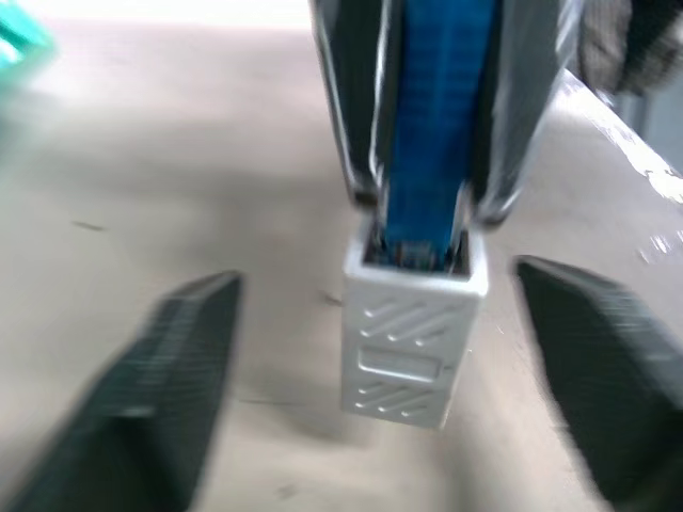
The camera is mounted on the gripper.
1. Compute the depth of the white coupler located at (411, 332) in camera coordinates.
about 81 mm
2. Say the depth of the spot at (618, 150).
about 224 mm
3. Of the spot at (470, 137) and the spot at (598, 139), which lies nearer to the camera?
the spot at (470, 137)
